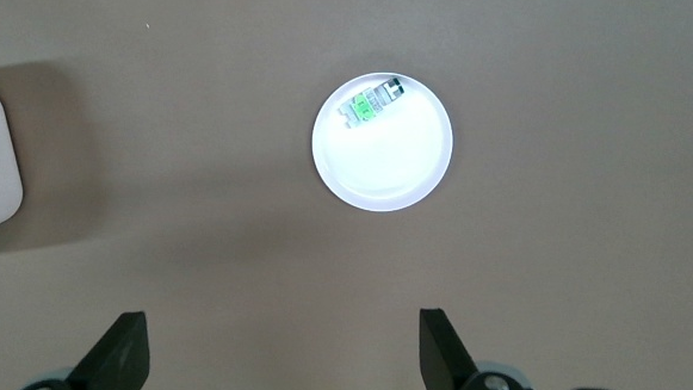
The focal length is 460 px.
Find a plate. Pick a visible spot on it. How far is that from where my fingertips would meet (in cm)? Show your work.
Where the fingertips would meet: pixel (283, 319), depth ≈ 16.4 cm
Plate: pixel (384, 163), depth ≈ 62.7 cm
Forward = object depth − fingertip depth = 62.7 − 16.4 = 46.3 cm
Right of the fingertips ≈ 10.7 cm
Down from the fingertips ≈ -4.2 cm
Distance = √(forward² + right² + down²) = √(46.3² + 10.7² + (-4.2)²) = 47.7 cm
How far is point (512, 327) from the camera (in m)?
0.655
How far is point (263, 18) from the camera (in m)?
0.611
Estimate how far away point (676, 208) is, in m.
0.623
